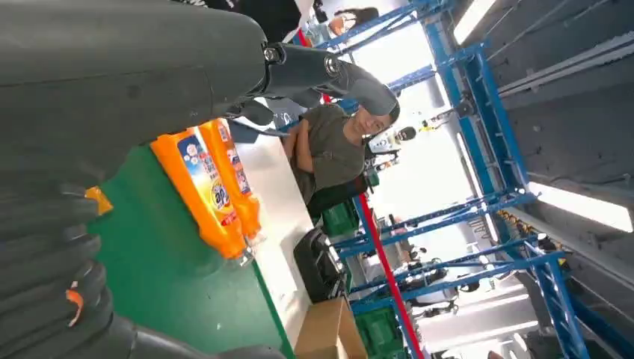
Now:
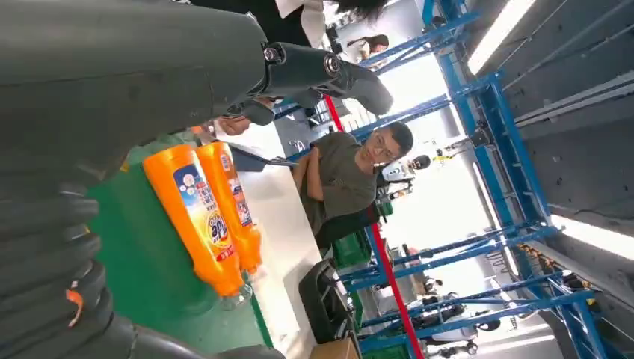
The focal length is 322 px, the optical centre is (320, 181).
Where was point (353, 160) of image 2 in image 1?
[341, 132]
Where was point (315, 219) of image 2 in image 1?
[306, 190]
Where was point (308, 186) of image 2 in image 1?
[298, 158]
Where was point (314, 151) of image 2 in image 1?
[303, 124]
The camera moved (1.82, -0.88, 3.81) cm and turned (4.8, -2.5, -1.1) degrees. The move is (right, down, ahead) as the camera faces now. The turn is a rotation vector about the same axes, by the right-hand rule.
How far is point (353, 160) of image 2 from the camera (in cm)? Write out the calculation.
Same point in image 1: (341, 132)
Lens distortion: small
Corrected for the turn = (341, 132) rotated by (-4.8, 2.5, 1.1) degrees = (356, 160)
Shift in x = 356 − 353 = 3 px, too small to triangulate
Depth by eye ≈ 160.4 cm
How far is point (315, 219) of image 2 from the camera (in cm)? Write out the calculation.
Same point in image 1: (306, 190)
Lens distortion: small
Corrected for the turn = (306, 190) rotated by (-4.8, 2.5, 1.1) degrees = (320, 217)
Shift in x = 320 − 315 = 5 px, too small to triangulate
Depth by eye ≈ 161.2 cm
